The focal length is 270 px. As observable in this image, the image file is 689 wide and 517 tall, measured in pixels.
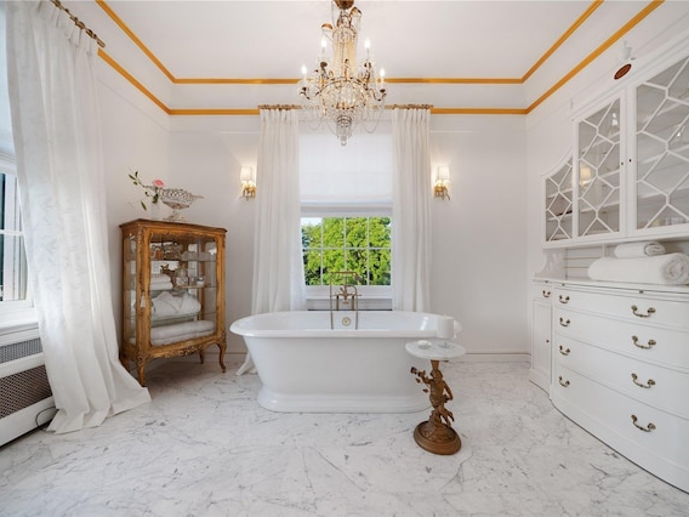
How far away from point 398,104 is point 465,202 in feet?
3.90

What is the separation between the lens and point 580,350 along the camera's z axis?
1705mm

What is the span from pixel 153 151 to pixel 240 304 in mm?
1707

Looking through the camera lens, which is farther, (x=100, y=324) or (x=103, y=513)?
(x=100, y=324)

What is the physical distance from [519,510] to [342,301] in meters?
1.91

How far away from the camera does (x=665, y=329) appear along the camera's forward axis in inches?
49.5

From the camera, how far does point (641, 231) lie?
1.49m

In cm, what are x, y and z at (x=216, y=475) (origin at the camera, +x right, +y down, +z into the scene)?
(-62, 105, 130)

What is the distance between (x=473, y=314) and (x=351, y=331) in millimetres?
1618

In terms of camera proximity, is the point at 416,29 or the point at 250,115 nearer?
the point at 416,29

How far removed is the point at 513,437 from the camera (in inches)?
61.4

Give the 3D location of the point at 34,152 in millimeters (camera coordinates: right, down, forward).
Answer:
(-1739, -596, 1514)

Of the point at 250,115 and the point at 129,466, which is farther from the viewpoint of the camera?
the point at 250,115

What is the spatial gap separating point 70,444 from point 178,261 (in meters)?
1.30

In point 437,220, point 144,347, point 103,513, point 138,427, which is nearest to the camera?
point 103,513

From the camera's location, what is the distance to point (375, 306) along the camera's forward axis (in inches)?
109

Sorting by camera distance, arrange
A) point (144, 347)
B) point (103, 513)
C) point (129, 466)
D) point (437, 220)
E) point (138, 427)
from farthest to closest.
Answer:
point (437, 220), point (144, 347), point (138, 427), point (129, 466), point (103, 513)

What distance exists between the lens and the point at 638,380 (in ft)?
4.46

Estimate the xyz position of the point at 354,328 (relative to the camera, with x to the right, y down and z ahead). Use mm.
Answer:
(98, 651, 2485)

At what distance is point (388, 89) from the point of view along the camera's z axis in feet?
8.74

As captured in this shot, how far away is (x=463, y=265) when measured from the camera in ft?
9.05

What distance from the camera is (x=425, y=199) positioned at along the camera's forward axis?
8.51 feet

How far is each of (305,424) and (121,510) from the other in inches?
35.3
